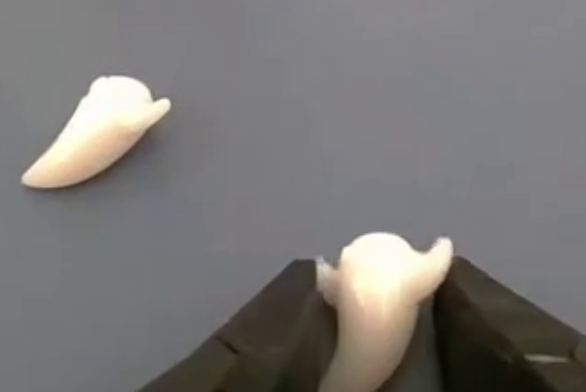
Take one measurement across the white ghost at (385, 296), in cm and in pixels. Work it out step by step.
Real size ≈ 2.4 cm
Edges: (384, 382), (386, 231)
Apparent size = √((386 - 384)² + (382 - 231)²) = 151 px
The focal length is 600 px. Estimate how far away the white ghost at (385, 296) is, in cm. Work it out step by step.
Depth = focal length · real size / apparent size = 600 · 2.4 / 151 = 9.5 cm
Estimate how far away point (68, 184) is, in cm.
11.9
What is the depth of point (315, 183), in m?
0.116
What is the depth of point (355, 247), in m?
0.098
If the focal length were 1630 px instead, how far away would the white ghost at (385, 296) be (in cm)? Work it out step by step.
Depth = focal length · real size / apparent size = 1630 · 2.4 / 151 = 25.9 cm
